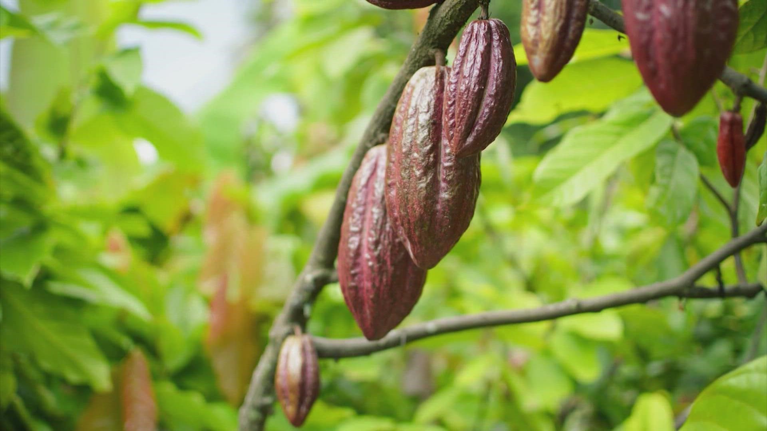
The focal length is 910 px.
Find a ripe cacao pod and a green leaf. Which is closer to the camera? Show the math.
Ripe cacao pod: at (427, 173), depth ≈ 75.9 cm
Green leaf: at (597, 153), depth ≈ 111.7 cm
Compare the depths: 75.9 < 111.7
Closer to the camera: ripe cacao pod
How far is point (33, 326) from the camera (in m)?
1.223
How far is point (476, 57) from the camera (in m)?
0.722
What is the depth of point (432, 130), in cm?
76.7
